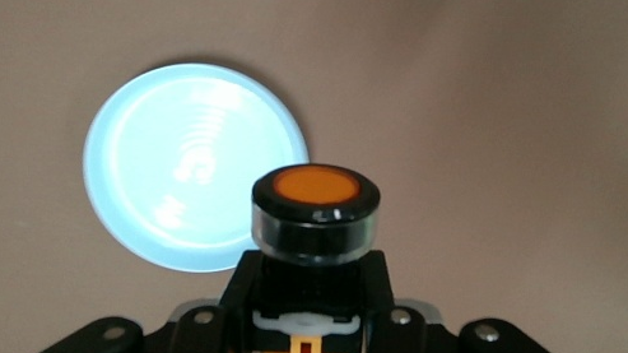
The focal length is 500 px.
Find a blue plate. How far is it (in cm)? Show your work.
Position in the image: (195, 166)
Endpoints: (130, 249), (242, 75)
Apparent size = sqrt((242 - 130)^2 + (249 - 75)^2) = 207 px
True size: about 18.2 cm
Depth = focal length * true size / apparent size = 500 * 18.2 / 207 = 44.0 cm
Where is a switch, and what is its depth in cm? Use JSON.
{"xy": [315, 213], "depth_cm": 12.7}
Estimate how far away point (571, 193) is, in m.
0.459
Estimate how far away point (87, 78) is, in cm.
41.1
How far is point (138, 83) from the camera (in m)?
0.398
